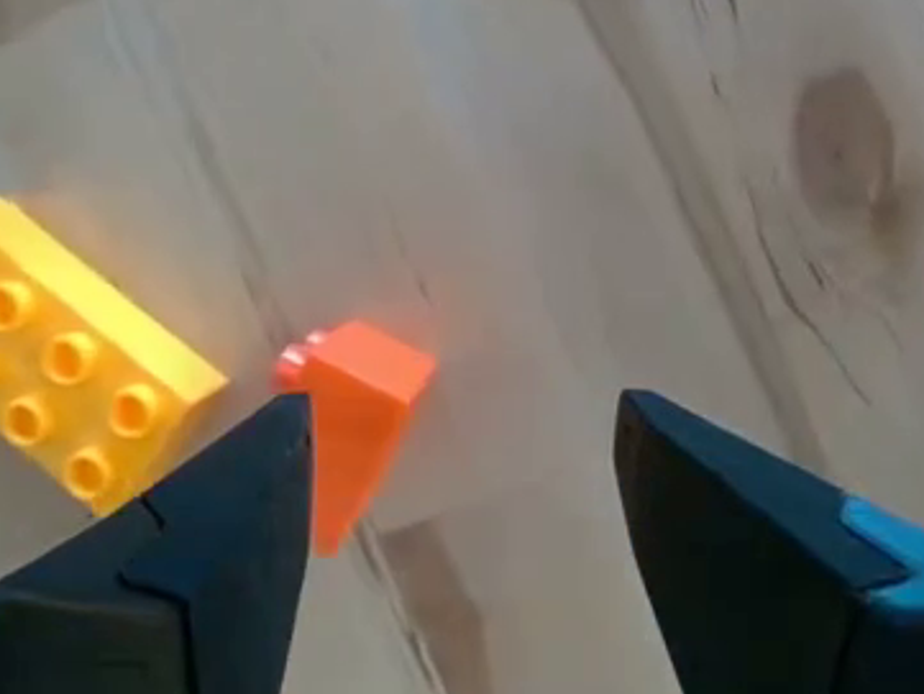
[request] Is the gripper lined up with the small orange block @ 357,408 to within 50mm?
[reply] Yes
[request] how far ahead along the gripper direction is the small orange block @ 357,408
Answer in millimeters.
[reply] 28mm
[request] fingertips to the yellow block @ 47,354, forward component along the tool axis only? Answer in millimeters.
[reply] 47mm
